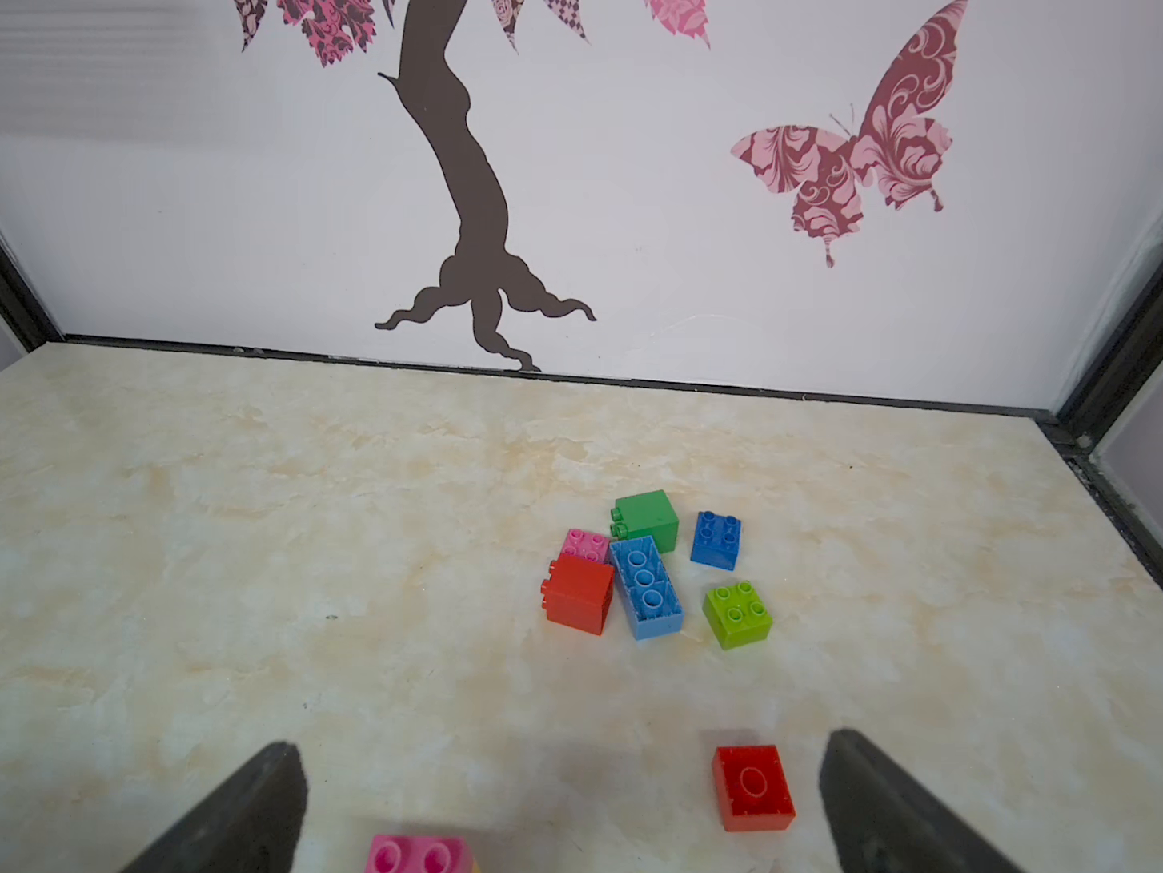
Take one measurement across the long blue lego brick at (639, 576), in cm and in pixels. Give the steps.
Physical span ≈ 6.6 cm
Endpoints: (625, 540), (662, 634)
Apparent span = √((662 − 625)² + (634 − 540)²) = 101 px
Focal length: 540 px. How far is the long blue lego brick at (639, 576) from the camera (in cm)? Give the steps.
Depth = focal length × physical span / apparent span = 540 × 6.6 / 101 = 35.3 cm
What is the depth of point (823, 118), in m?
0.455
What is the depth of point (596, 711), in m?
0.327
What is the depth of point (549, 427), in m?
0.527
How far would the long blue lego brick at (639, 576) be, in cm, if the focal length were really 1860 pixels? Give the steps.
Depth = focal length × physical span / apparent span = 1860 × 6.6 / 101 = 121.5 cm
